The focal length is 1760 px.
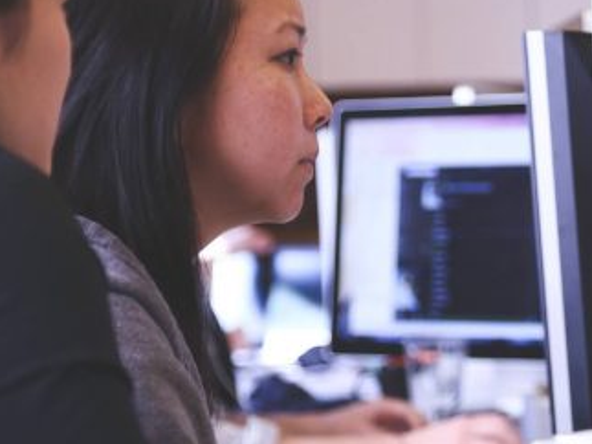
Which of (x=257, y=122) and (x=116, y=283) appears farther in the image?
(x=257, y=122)

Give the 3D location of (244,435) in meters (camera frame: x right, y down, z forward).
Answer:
(-0.07, 0.29, 2.39)

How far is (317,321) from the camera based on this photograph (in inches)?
197

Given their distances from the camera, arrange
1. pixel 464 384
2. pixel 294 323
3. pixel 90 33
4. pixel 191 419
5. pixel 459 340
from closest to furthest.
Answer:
pixel 191 419 < pixel 90 33 < pixel 459 340 < pixel 464 384 < pixel 294 323

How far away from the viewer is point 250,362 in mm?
4593

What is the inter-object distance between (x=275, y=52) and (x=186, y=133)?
0.10 metres

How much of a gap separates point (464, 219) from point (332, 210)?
215 mm

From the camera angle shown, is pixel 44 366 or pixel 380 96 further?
pixel 380 96

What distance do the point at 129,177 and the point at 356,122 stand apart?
1.29 m

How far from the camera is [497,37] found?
5391mm

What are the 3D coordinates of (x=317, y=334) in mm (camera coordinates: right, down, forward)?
(62, 316, 4960)

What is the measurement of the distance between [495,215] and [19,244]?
1.89 meters

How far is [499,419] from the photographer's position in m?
2.34

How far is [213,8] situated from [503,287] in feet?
3.94

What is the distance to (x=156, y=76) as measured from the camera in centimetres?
137

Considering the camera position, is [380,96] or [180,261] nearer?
[180,261]

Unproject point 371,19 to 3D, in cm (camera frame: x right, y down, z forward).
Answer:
(23, -63, 545)

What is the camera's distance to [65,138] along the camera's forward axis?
4.56 ft

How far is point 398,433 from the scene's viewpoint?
8.39ft

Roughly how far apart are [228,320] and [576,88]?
12.1 ft

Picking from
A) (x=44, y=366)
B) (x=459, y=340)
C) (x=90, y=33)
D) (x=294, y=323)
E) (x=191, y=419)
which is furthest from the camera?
(x=294, y=323)

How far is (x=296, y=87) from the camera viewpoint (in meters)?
1.45

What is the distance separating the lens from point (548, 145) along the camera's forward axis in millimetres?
1443
